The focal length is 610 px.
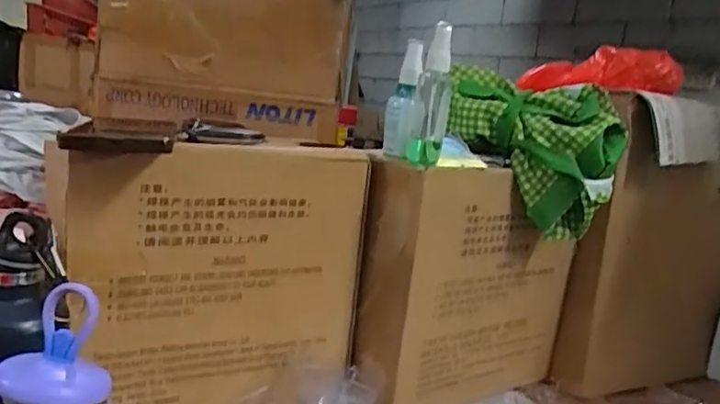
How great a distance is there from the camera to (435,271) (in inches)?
24.52

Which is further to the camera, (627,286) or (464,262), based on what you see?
(627,286)

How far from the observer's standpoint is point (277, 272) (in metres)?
0.602

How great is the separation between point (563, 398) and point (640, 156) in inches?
12.28

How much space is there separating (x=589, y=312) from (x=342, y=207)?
36.2 centimetres

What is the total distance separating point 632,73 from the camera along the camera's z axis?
0.764 m

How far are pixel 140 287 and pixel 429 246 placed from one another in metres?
0.276

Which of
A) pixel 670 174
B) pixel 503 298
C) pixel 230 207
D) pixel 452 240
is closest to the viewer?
pixel 230 207

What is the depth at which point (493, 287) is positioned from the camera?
68.5cm

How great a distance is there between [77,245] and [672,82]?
711mm

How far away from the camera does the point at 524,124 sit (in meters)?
0.664

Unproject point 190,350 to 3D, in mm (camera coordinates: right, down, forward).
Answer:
(-160, 140, 572)

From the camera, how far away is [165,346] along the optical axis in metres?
0.561

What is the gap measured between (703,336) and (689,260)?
13.1cm

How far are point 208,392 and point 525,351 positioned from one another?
0.388 meters

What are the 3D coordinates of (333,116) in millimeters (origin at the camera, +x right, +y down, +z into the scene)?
(-37, -121, 853)

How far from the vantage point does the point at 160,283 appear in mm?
543

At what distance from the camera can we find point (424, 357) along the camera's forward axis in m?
0.635

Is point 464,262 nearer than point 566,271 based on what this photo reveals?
Yes

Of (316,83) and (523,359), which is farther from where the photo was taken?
(316,83)

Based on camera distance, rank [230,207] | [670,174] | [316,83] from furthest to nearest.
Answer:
[316,83], [670,174], [230,207]

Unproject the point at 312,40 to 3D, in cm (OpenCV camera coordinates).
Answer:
(-6.5, -22.0, 82.7)

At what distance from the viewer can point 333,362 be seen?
2.126ft
